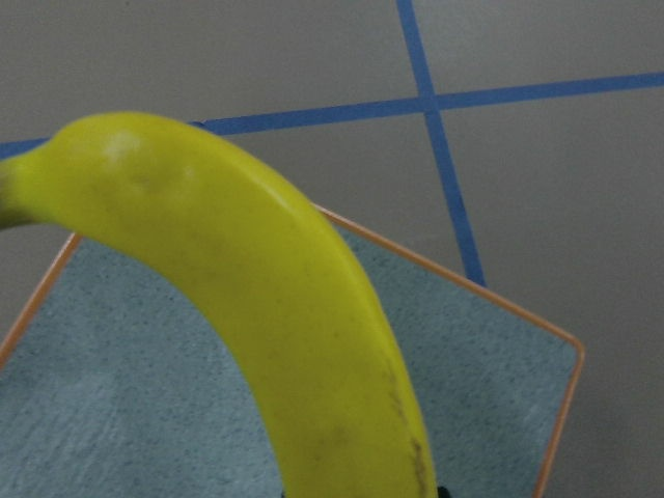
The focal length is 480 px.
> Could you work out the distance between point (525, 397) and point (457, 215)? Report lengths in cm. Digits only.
11.1
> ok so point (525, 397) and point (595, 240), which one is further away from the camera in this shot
point (595, 240)
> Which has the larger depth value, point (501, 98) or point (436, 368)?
point (501, 98)
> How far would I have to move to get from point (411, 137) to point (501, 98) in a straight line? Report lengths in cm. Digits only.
6.5
